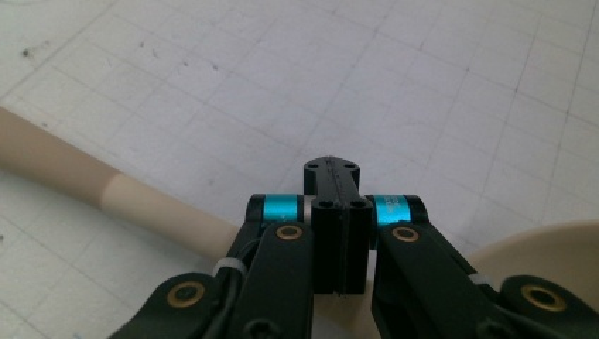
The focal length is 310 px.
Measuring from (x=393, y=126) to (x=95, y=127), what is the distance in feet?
0.417

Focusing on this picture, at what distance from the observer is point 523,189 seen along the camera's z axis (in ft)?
0.404

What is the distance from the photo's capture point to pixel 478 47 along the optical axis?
0.153 m

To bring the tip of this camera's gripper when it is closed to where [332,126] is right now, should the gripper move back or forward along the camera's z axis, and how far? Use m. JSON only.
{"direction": "forward", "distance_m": 0.019}

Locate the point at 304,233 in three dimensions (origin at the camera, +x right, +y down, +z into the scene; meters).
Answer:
(0.001, 0.015, 0.071)

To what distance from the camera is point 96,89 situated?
13.6cm

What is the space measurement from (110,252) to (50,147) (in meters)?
0.040

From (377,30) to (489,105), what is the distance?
0.212ft

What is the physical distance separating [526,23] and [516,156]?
83 millimetres

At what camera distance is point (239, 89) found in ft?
0.454

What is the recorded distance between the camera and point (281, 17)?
6.19 inches

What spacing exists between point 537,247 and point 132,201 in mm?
134

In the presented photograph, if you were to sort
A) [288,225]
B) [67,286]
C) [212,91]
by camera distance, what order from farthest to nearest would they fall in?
[212,91], [67,286], [288,225]

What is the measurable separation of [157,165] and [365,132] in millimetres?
87

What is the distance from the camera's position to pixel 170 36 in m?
0.150

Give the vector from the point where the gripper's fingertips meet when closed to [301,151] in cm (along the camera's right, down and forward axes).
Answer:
(-0.9, -1.5, 1.4)

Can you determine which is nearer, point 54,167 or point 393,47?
point 54,167

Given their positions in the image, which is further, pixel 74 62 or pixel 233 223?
pixel 74 62

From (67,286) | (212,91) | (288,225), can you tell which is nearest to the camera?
(288,225)

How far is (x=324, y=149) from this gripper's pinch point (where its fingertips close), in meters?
0.022

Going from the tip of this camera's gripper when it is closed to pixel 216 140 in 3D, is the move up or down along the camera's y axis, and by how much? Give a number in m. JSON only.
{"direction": "up", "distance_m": 0.020}

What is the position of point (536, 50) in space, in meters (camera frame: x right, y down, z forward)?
(0.119, -0.060, 0.154)

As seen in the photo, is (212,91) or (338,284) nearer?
(338,284)

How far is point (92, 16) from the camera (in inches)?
6.06

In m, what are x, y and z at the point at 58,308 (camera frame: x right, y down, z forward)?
(-0.080, 0.046, 0.101)

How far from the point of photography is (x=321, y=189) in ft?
0.272

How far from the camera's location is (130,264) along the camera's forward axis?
0.352 feet
